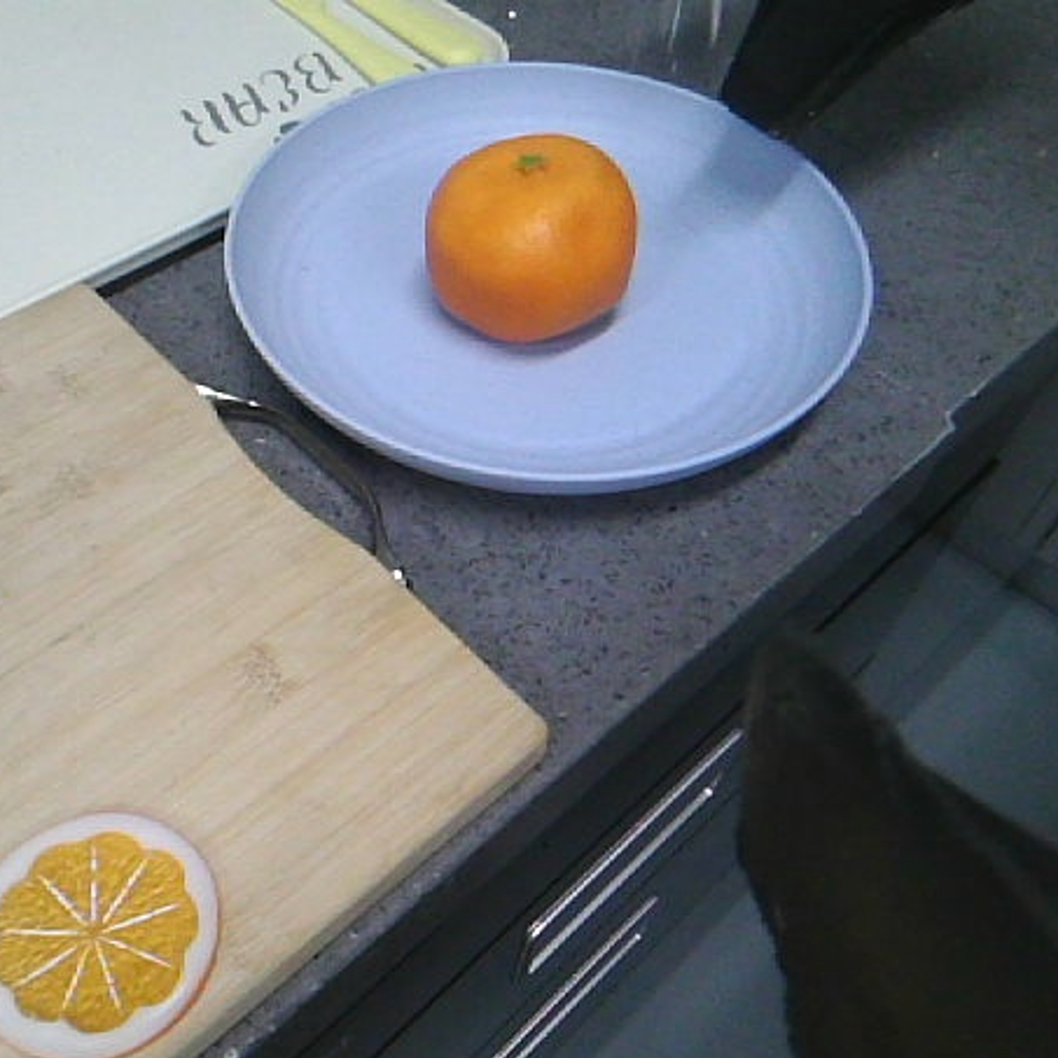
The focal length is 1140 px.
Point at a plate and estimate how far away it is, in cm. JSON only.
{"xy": [727, 304], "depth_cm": 41.8}
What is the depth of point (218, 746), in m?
0.300
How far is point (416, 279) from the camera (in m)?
0.432
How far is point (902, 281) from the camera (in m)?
0.434
